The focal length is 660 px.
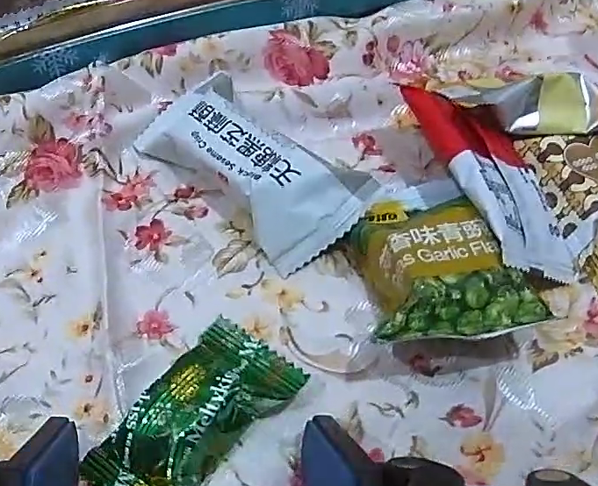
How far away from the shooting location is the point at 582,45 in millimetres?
285

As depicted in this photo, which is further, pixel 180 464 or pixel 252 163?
pixel 252 163

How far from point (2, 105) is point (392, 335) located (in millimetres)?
156

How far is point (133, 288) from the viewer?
0.193 m

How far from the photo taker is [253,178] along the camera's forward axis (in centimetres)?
19.4

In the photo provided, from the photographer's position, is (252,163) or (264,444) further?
(252,163)

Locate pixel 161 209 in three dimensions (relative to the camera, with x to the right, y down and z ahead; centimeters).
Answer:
(-4.5, -1.1, 21.2)

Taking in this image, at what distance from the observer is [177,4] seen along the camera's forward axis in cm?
23.8

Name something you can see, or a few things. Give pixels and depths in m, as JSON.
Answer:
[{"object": "brown heart-print packet", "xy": [594, 169], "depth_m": 0.211}, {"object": "green foil candy", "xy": [192, 426], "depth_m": 0.158}, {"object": "red-and-white packet", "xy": [492, 186], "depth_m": 0.186}, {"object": "grey sesame crisp packet", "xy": [261, 172], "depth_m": 0.195}]

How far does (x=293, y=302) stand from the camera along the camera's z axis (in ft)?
0.636

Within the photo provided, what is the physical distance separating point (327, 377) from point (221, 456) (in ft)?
0.122

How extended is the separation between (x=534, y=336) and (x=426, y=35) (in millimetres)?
138

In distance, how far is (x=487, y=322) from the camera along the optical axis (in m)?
0.169

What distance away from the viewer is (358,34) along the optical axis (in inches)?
10.11

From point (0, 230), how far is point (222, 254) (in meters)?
0.075

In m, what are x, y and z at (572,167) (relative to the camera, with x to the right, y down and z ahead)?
(0.095, -0.027, 0.213)

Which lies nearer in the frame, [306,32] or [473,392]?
[473,392]

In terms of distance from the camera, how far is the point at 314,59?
0.840ft
